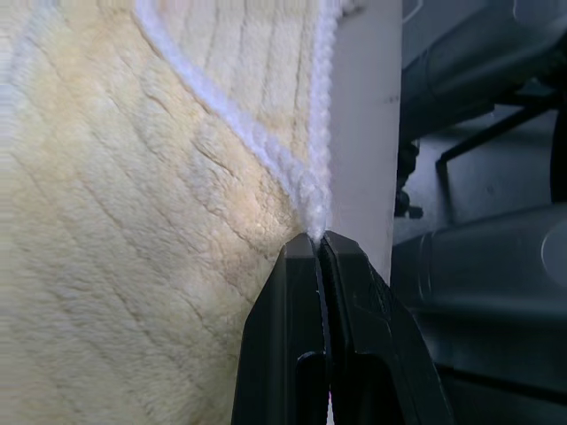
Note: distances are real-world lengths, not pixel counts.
Operator: Measure the spot at (371, 111) to the spot at (89, 186), straight line.
Robot: Approx. 10.4 centimetres.
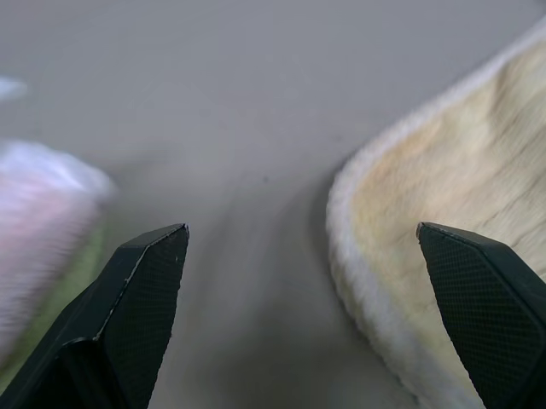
Operator: Measure the spot at (396, 145) to the spot at (408, 195), straight line.
Robot: Approx. 2.9 centimetres.
